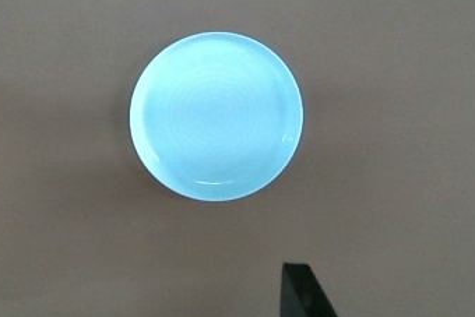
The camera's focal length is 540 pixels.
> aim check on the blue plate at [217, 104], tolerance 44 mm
nope
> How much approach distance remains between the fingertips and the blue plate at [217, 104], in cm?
42.4 cm
